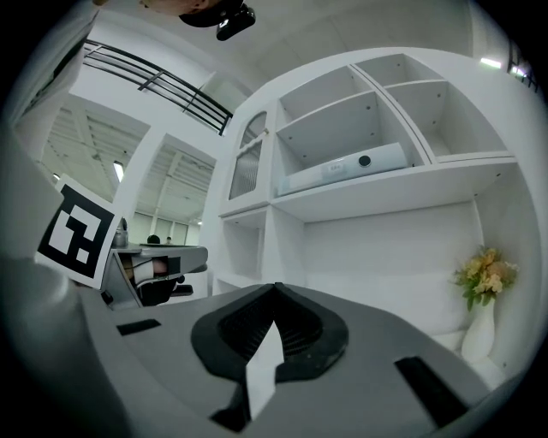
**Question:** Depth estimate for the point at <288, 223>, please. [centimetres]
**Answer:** 44.0 cm

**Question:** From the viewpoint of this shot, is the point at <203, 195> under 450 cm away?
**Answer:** Yep

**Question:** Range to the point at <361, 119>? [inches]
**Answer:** 13.4 in

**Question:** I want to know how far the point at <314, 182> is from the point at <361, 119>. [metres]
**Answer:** 0.351 m

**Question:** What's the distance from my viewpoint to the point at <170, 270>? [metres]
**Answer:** 0.106 m

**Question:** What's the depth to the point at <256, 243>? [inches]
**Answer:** 26.0 in

